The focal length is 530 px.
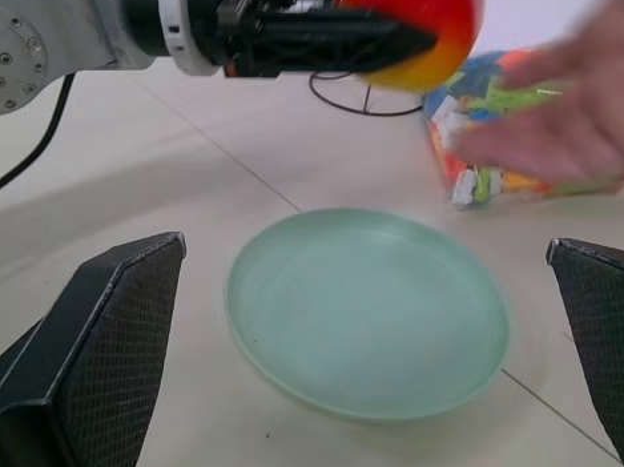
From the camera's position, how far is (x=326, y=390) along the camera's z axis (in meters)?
0.32

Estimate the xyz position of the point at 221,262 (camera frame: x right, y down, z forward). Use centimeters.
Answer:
(-7.1, 2.3, 41.0)

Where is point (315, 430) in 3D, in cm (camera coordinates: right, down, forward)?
(0.2, 11.5, 30.7)

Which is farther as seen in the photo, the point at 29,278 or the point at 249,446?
the point at 29,278

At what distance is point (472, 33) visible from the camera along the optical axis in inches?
10.26

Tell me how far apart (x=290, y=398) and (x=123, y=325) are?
265 millimetres

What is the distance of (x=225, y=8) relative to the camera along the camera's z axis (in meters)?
0.23

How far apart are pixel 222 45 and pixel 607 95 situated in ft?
0.57

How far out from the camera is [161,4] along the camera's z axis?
0.785 ft

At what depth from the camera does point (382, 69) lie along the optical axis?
0.25 metres

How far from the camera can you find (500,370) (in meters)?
0.33

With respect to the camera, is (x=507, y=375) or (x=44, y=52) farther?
(x=507, y=375)

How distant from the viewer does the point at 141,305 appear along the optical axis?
0.08 metres

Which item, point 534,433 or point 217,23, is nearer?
point 217,23

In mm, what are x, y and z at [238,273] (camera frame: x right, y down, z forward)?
(-56, 30, 397)

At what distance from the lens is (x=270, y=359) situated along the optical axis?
33.8 centimetres

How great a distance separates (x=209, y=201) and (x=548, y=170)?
30.1 cm

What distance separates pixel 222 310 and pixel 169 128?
0.915 feet

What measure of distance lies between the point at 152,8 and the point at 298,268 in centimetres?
22.6

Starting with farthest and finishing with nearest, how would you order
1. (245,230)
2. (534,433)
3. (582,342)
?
(245,230) → (534,433) → (582,342)

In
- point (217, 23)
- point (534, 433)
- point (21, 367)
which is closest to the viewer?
point (21, 367)

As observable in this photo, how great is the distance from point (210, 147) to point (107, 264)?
19.14 inches

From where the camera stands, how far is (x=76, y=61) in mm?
262
